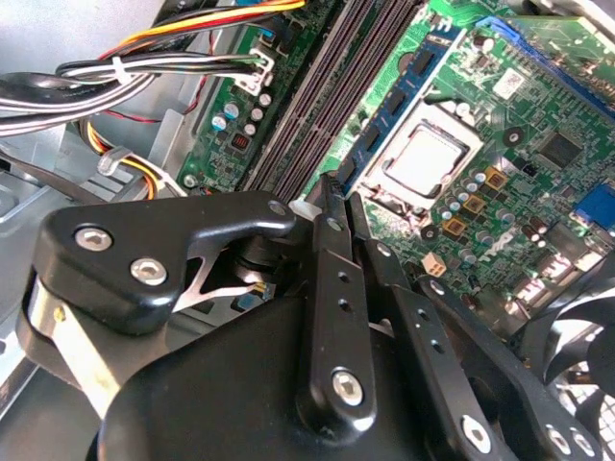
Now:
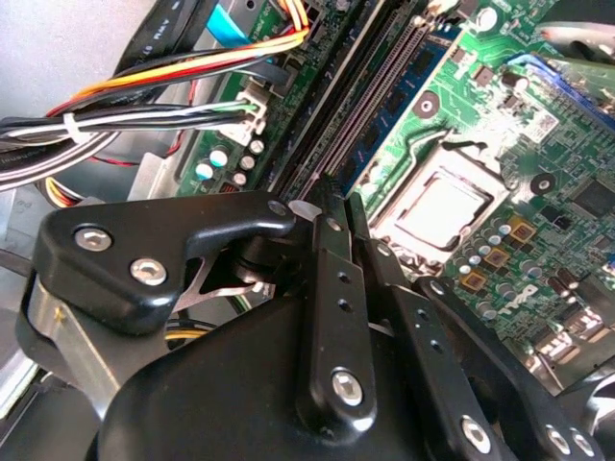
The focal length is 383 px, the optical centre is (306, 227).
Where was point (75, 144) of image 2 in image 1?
[120, 84]
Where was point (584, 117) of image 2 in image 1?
[546, 76]
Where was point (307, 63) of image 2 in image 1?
[307, 28]
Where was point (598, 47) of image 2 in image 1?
[541, 2]
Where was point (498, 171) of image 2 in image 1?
[473, 124]
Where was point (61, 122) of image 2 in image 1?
[111, 63]
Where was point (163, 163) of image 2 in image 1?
[183, 120]
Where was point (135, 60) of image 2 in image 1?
[171, 13]
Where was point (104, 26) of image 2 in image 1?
out of view
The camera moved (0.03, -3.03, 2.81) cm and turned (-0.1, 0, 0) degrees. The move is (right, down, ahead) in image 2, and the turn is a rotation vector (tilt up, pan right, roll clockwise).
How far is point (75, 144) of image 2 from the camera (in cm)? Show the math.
Same point in image 1: (120, 84)
Lens distortion: small
With the camera's turn undone = (120, 84) rotated by (0.1, 0, 0) degrees = (120, 83)
Disparity in y = 83 - 144 = -61 px
Pixels from centre = 83 - 227 = -144 px
Depth = (focal length * move down - pixels from centre * move ahead) / disparity = (383 * (-3.03) - (-144) * 2.81) / (-61) = (-1160.49 - (-404.64)) / (-61) = -755.85 / (-61) = 12.4 cm
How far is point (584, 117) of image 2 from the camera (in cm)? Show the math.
Same point in image 1: (546, 76)
Lens distortion: small
With the camera's turn undone = (546, 76) rotated by (0.1, 0, 0) degrees = (546, 75)
Disparity in y = 75 - 117 = -42 px
Pixels from centre = 75 - 227 = -152 px
Depth = (focal length * move down - pixels from centre * move ahead) / disparity = (383 * (-3.03) - (-152) * 2.81) / (-42) = (-1160.49 - (-427.12)) / (-42) = -733.37 / (-42) = 17.5 cm
